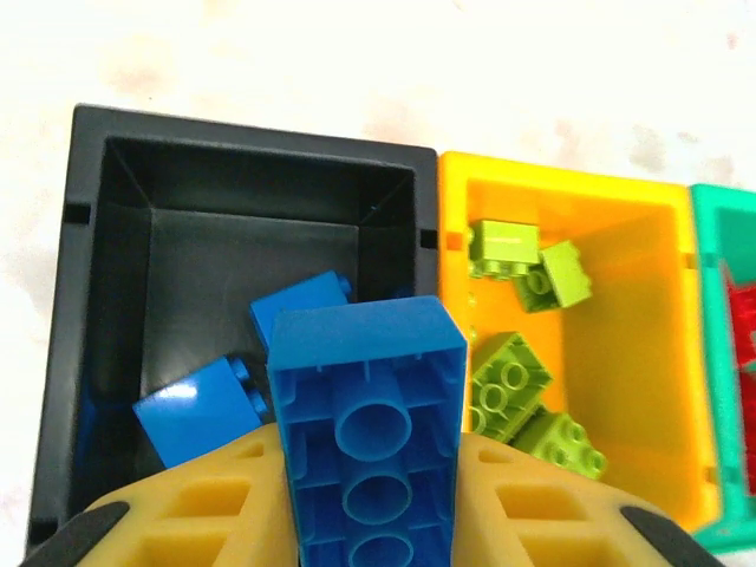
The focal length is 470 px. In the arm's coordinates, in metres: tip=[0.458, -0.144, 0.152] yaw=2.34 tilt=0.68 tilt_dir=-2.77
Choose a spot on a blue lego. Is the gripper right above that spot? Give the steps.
Blue lego: at (366, 377)
Spot straight below the gripper: (374, 457)
Error right in the image ≈ -0.007 m
Error up in the image ≈ 0.017 m
Image right, in the arm's axes = (cos(yaw), sin(yaw)) = (cos(2.34), sin(2.34)) = (-0.696, 0.718)
Image up, in the arm's axes = (-sin(yaw), cos(yaw)) = (-0.718, -0.696)
Move = error right × image right + error up × image up = -0.007 × (-0.696, 0.718) + 0.017 × (-0.718, -0.696) = (-0.007, -0.017) m
New position = tip + move = (0.458, -0.144) + (-0.007, -0.017) = (0.451, -0.161) m
Distance to move = √((-0.007)² + (-0.017)²) = 0.018 m
Lined up (within 0.02 m)? 0.018 < 0.02, so yes
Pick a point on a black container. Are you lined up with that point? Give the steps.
Black container: at (193, 217)
Spot straight below the gripper: (374, 457)
Error right in the image ≈ -0.048 m
Error up in the image ≈ 0.085 m
Image right, in the arm's axes = (cos(yaw), sin(yaw)) = (cos(2.34), sin(2.34)) = (-0.696, 0.718)
Image up, in the arm's axes = (-sin(yaw), cos(yaw)) = (-0.718, -0.696)
Move = error right × image right + error up × image up = -0.048 × (-0.696, 0.718) + 0.085 × (-0.718, -0.696) = (-0.028, -0.094) m
New position = tip + move = (0.458, -0.144) + (-0.028, -0.094) = (0.430, -0.238) m
Distance to move = √((-0.028)² + (-0.094)²) = 0.098 m
Lined up (within 0.02 m)? 0.098 ≥ 0.02, so no
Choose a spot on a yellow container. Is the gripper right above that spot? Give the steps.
Yellow container: at (620, 353)
Spot straight below the gripper: (374, 457)
Error right in the image ≈ 0.154 m
Error up in the image ≈ 0.024 m
Image right, in the arm's axes = (cos(yaw), sin(yaw)) = (cos(2.34), sin(2.34)) = (-0.696, 0.718)
Image up, in the arm's axes = (-sin(yaw), cos(yaw)) = (-0.718, -0.696)
Move = error right × image right + error up × image up = 0.154 × (-0.696, 0.718) + 0.024 × (-0.718, -0.696) = (-0.124, 0.094) m
New position = tip + move = (0.458, -0.144) + (-0.124, 0.094) = (0.334, -0.050) m
Distance to move = √((-0.124)² + 0.094²) = 0.156 m
Lined up (within 0.02 m)? 0.156 ≥ 0.02, so no
